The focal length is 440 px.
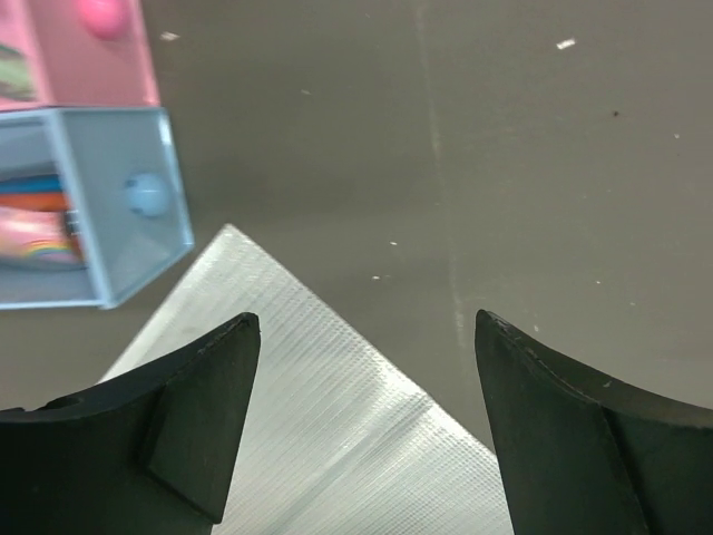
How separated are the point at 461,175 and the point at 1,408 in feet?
1.04

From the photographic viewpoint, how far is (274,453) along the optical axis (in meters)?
0.27

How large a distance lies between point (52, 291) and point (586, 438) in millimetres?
204

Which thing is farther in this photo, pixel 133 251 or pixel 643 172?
pixel 643 172

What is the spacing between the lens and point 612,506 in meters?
0.07

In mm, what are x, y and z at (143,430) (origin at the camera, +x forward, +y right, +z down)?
(75, -38, 28)

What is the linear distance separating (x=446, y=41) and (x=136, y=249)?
0.17m

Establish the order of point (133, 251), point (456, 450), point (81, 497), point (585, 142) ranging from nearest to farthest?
1. point (81, 497)
2. point (133, 251)
3. point (585, 142)
4. point (456, 450)

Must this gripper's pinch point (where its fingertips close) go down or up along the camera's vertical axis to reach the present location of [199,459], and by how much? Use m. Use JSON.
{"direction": "down", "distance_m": 0.025}

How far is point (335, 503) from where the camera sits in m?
0.28

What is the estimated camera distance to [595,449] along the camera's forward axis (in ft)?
0.23

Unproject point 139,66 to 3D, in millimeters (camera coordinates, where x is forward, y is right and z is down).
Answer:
(202, -104, -95)

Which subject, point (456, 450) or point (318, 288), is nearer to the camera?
point (318, 288)

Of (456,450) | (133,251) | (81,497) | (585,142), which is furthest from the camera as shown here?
(456,450)

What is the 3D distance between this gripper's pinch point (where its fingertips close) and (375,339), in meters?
0.10

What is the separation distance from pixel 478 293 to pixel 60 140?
19.7 cm

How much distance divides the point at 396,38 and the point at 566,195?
11.3 cm

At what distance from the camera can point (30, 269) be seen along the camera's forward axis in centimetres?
20.3

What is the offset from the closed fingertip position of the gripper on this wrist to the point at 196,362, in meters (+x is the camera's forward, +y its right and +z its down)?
(-0.049, -0.039, 0.003)

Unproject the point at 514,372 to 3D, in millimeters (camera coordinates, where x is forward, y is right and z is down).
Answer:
(108, 38, 26)

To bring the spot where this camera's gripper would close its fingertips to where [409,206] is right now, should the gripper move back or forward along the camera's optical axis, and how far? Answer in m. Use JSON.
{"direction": "forward", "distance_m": 0.076}

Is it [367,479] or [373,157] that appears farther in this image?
[367,479]

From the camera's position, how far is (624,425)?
62 mm

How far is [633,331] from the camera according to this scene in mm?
237

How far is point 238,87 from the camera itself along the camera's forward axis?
21.3 centimetres

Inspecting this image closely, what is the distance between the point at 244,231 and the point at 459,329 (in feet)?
0.42

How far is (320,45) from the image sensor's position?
205 mm
